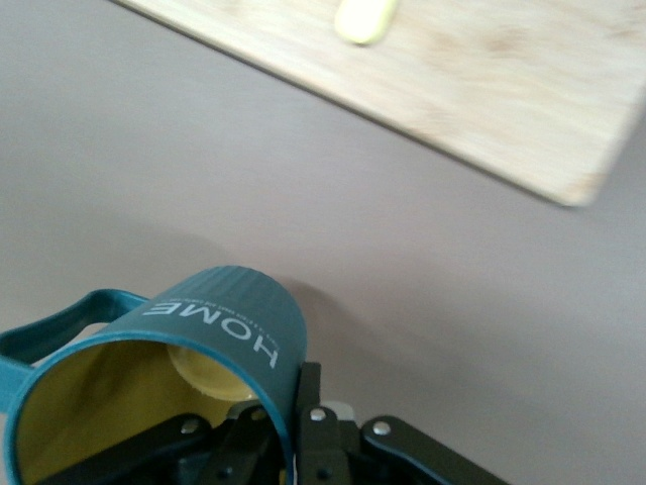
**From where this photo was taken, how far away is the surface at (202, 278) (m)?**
0.158

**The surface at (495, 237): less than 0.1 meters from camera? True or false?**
False

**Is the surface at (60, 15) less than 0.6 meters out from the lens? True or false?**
True

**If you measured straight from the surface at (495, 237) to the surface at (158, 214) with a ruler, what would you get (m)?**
0.217

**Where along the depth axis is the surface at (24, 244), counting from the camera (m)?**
0.272

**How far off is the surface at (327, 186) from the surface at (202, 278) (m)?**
0.114

